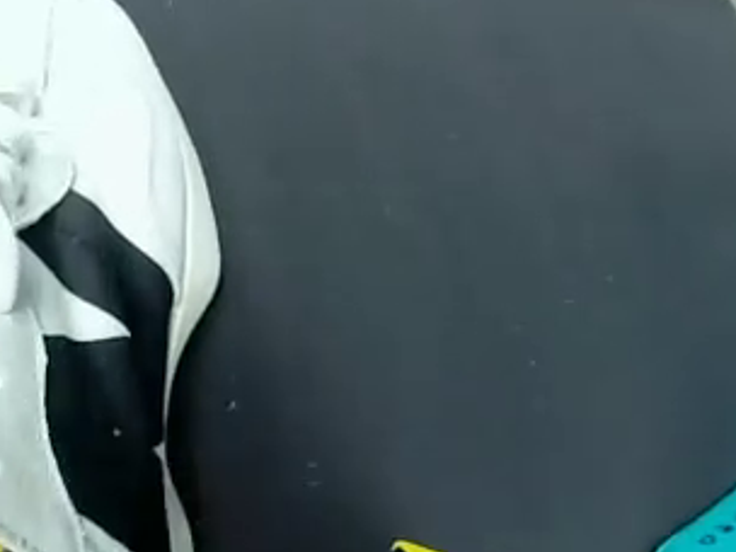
how far away is pixel 412,168 from the camera in this shot
In inches, please. Format: JSON
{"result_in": 7.9}
So how far away from us is pixel 483,151 in this picture? In inches, please. Format: JSON
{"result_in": 8.3}
Distance of pixel 451,371 relative to pixel 495,221? In inches, please. Format: JSON
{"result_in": 2.5}
How far does pixel 630,381 lie from the point of view of this shot? In inches, please. Format: JSON
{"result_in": 8.4}
